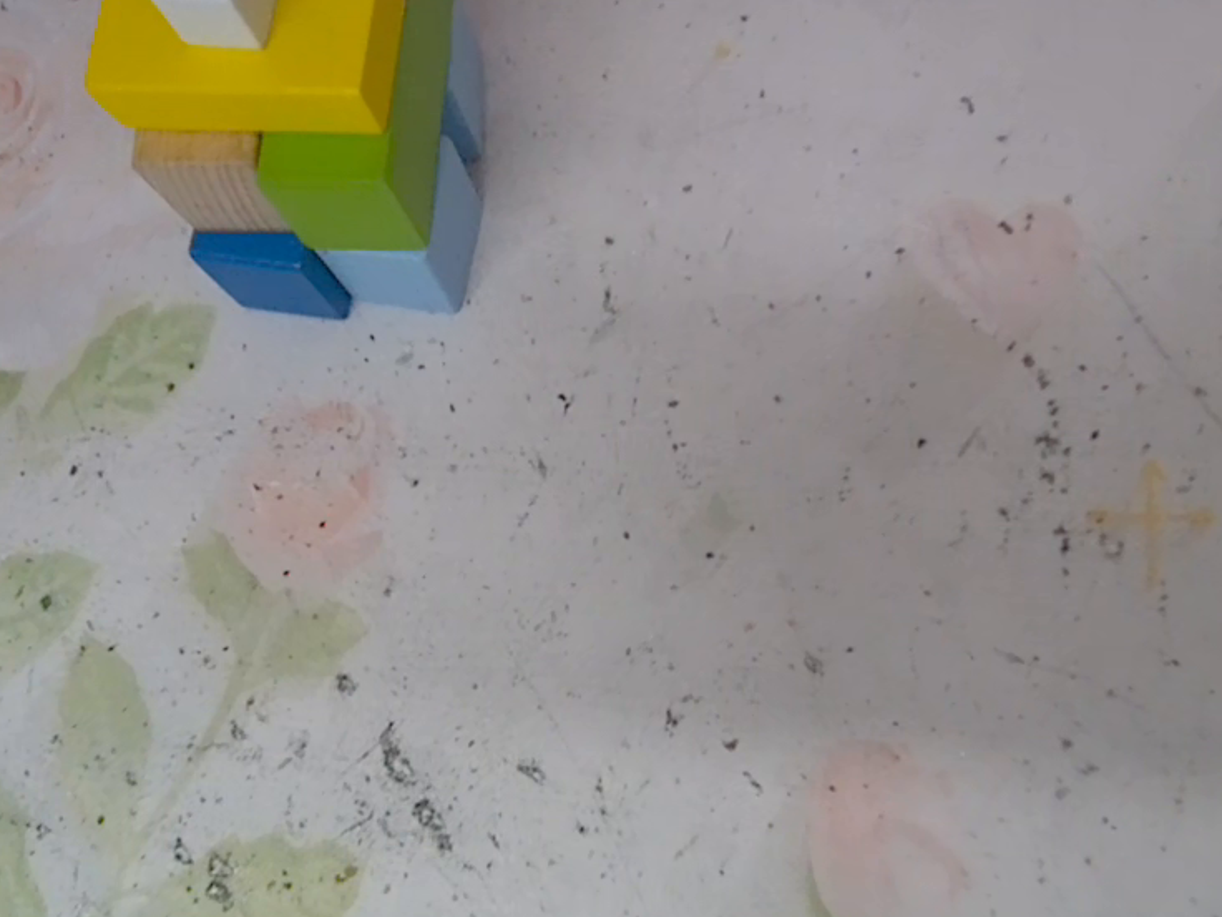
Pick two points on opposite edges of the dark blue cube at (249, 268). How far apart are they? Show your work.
Actual size ≈ 3.4 cm
Opposite edges: (197, 263), (335, 278)
Size in the image = √((335 − 197)² + (278 − 263)²) = 139 px
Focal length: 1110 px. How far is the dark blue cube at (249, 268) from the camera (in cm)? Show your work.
Depth = focal length × actual size ÷ size in the image = 1110 × 3.4 ÷ 139 = 27.2 cm
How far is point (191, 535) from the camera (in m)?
0.288
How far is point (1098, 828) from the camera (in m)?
0.239
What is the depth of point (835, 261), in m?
0.270
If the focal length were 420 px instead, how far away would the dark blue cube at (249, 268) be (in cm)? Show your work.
Depth = focal length × actual size ÷ size in the image = 420 × 3.4 ÷ 139 = 10.3 cm
